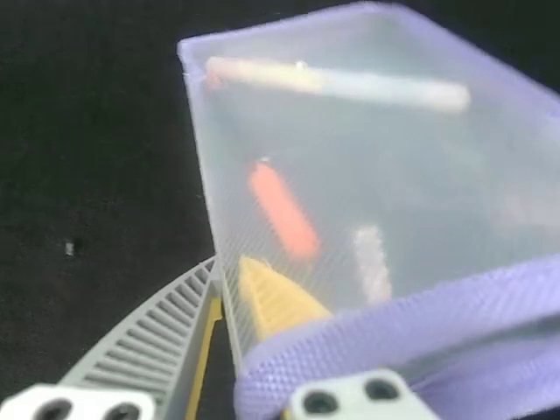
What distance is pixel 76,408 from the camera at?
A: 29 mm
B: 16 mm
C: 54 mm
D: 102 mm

C

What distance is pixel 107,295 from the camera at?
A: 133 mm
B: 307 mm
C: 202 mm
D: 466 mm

B

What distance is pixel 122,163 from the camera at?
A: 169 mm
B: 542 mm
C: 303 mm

C

